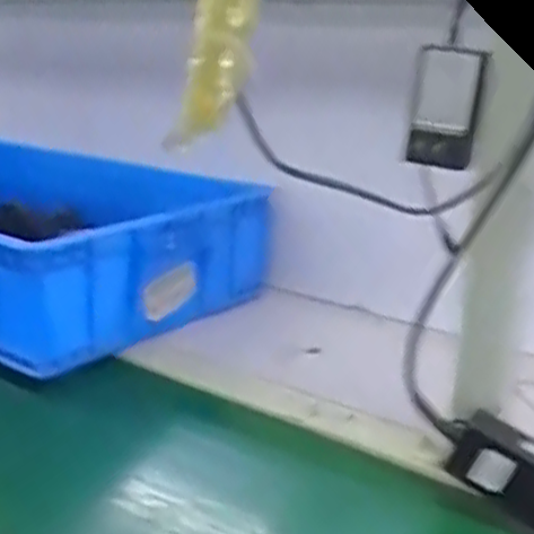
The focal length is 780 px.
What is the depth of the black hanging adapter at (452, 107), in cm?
56.3
